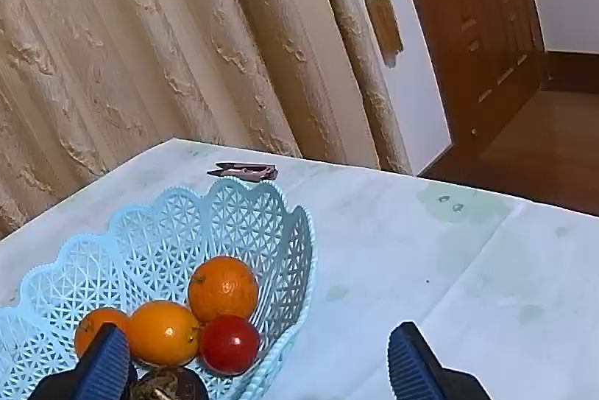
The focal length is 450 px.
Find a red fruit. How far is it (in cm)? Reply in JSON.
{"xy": [228, 348], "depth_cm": 20.2}
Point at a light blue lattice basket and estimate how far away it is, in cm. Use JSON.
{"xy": [150, 248], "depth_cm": 30.0}
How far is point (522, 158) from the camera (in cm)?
153.2
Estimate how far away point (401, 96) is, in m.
1.292
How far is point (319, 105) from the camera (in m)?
0.930
